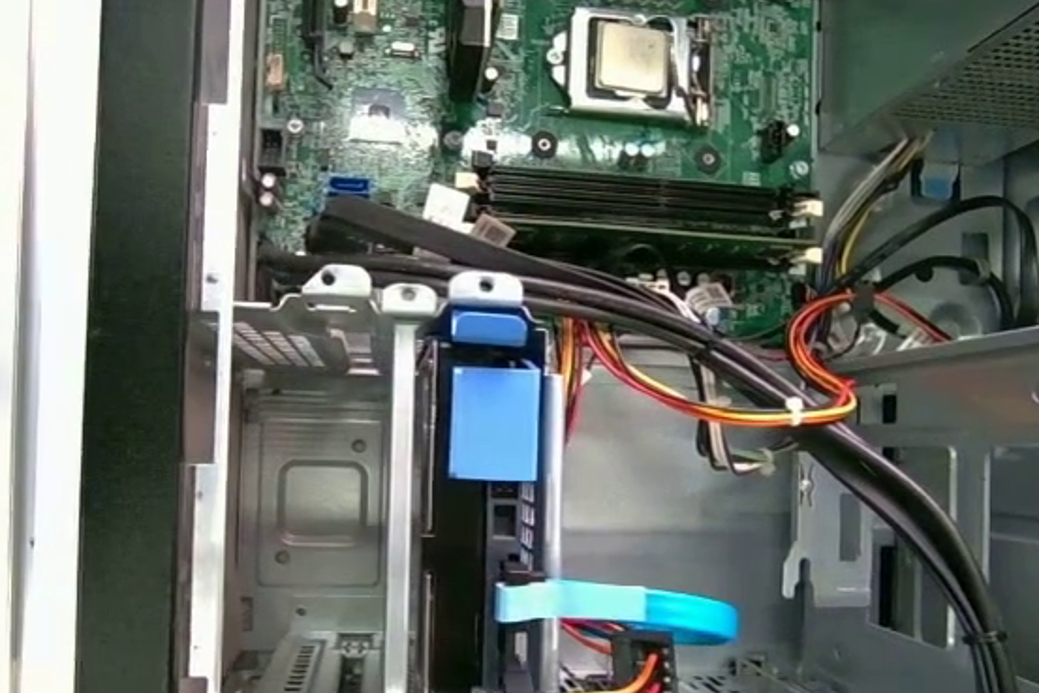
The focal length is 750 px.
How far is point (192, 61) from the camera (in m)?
0.15
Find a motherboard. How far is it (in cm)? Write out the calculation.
Position in the image: (613, 115)
Endpoints: (256, 152), (814, 152)
Apparent size = 814 - 256 = 558 px
Physical size: about 24.6 cm
Distance = focal length * physical size / apparent size = 750 * 24.6 / 558 = 33.1 cm
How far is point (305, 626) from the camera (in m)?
0.32
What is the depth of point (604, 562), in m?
0.34
